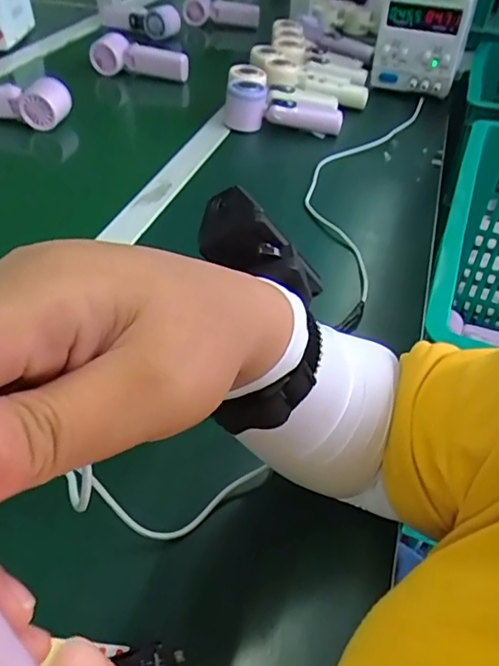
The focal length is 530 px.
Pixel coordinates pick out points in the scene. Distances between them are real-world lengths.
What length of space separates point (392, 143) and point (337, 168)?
4.50 inches

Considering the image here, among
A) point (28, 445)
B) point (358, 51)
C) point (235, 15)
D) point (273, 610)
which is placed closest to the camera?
point (28, 445)

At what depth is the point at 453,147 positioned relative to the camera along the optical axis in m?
0.761

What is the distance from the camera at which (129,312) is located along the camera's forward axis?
0.130 meters

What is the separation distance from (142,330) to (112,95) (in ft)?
3.304

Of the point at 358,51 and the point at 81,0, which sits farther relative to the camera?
the point at 81,0

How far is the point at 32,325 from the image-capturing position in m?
0.117

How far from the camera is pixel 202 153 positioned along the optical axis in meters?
0.741

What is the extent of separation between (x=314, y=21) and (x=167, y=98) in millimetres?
388

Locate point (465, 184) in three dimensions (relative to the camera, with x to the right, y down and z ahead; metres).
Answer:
(0.228, -0.157, 0.566)

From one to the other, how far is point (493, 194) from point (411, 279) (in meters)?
0.310

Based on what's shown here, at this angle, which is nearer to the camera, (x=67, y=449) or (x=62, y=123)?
(x=67, y=449)

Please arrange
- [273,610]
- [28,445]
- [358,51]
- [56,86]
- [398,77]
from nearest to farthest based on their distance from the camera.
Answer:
[28,445] < [273,610] < [56,86] < [398,77] < [358,51]

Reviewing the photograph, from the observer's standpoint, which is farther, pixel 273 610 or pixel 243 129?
pixel 243 129

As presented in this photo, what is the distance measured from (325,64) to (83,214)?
1.630ft

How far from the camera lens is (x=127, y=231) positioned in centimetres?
61.7

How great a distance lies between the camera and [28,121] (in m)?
0.772

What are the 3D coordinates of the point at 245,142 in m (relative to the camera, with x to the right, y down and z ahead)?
(-0.006, -0.277, 0.779)

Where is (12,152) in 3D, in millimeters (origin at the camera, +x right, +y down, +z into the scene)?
(-360, -275, 813)

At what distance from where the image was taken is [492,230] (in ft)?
2.565

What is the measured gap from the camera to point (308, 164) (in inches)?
29.94

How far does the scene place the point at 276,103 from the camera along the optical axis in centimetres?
78.7

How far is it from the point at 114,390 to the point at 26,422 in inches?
0.77
